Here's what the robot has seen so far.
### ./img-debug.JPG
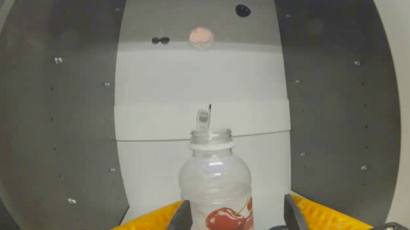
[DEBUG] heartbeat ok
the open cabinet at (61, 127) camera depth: 0.187 m.
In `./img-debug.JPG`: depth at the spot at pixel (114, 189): 0.330 m.
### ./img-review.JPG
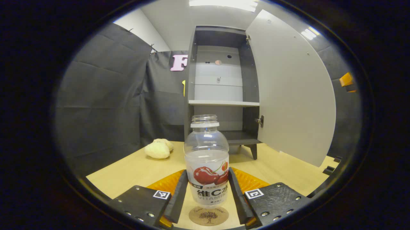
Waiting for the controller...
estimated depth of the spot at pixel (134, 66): 0.924 m.
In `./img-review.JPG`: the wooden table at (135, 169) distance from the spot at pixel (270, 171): 0.612 m.
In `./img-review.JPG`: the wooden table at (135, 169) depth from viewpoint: 0.325 m.
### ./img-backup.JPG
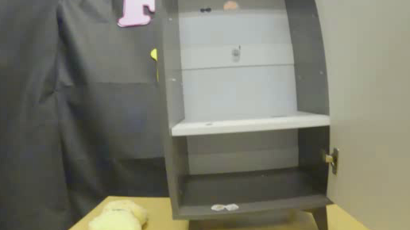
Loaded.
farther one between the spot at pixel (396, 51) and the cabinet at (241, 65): The cabinet at (241, 65).
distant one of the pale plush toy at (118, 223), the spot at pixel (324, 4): The pale plush toy at (118, 223).
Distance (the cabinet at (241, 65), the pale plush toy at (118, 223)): 0.645 m.
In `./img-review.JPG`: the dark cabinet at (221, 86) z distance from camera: 0.752 m.
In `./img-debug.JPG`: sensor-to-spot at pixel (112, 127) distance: 0.367 m.
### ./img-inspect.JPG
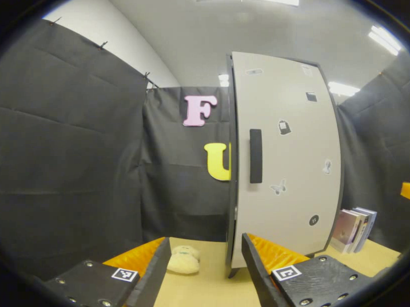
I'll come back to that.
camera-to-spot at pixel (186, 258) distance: 0.542 m.
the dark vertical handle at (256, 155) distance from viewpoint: 0.421 m.
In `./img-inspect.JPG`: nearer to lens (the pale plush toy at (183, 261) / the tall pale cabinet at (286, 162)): The tall pale cabinet.
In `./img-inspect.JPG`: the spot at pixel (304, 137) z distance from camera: 0.447 m.
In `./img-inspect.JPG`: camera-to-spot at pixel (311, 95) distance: 0.461 m.
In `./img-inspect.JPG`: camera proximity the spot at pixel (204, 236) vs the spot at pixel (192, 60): The spot at pixel (204, 236).
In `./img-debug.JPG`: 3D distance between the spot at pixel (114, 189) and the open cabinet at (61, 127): 0.196 m.
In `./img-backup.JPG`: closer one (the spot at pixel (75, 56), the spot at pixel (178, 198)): The spot at pixel (178, 198).
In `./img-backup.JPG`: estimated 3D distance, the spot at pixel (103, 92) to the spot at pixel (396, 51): 1.202 m.
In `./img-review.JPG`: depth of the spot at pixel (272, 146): 0.341 m.
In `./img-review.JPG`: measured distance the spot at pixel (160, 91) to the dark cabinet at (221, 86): 0.789 m.
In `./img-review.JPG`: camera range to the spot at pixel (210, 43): 0.677 m.
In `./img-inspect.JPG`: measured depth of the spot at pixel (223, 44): 2.207 m.
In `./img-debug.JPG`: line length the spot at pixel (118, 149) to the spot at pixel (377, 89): 0.443 m.
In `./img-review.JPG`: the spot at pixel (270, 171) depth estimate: 0.322 m.
